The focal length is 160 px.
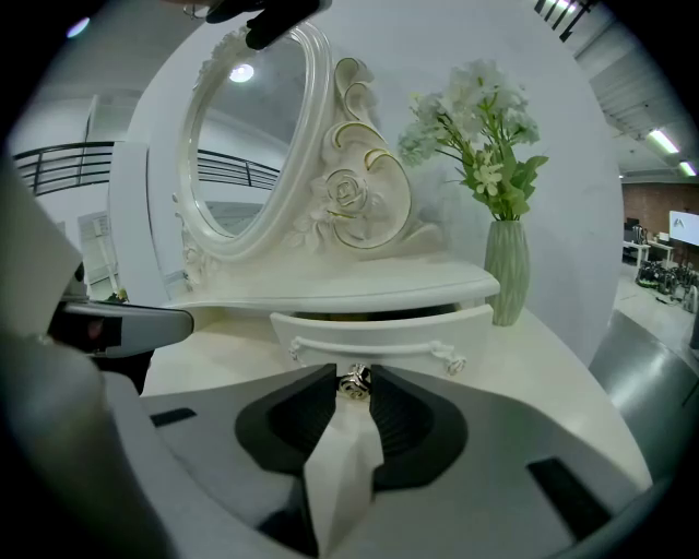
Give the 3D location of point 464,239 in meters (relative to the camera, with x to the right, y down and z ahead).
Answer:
(0.177, -0.067, 0.229)

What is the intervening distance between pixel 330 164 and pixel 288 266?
7.11 inches

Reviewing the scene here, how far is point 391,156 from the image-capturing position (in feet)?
0.573

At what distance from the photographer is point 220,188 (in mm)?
2769

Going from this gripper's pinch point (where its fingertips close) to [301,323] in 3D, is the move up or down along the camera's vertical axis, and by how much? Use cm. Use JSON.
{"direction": "up", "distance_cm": 2.0}

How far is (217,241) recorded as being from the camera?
1.016ft

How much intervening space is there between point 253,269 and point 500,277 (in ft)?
1.317

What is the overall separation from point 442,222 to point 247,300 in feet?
0.952

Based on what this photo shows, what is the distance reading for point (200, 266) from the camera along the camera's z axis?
14.72 inches

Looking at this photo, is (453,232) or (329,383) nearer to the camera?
(329,383)

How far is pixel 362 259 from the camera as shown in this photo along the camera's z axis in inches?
9.31

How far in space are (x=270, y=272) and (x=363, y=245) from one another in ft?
0.625

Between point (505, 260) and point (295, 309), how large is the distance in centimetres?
21.3

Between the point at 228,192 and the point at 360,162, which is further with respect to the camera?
the point at 228,192

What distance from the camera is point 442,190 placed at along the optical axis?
0.223m

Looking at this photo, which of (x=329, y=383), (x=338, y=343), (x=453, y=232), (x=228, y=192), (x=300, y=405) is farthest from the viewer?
(x=228, y=192)

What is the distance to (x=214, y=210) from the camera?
9.498 feet

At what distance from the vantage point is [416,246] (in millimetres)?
207

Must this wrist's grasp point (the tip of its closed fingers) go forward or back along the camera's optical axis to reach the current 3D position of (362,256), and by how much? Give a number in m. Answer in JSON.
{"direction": "forward", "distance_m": 0.127}

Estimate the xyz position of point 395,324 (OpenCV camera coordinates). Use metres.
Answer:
(0.027, 0.027, 0.099)

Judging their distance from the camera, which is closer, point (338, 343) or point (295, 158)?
point (338, 343)

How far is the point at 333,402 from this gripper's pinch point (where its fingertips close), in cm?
3.0

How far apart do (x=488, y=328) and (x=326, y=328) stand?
11.6 cm

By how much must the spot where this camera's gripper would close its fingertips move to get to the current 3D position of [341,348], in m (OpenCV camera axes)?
(-0.001, -0.006, 0.004)

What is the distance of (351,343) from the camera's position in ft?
0.358

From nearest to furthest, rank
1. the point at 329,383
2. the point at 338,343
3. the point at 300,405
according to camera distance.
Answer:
the point at 300,405 < the point at 329,383 < the point at 338,343

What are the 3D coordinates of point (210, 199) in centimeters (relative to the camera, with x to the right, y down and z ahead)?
(-304.9, -176.1, 263.3)
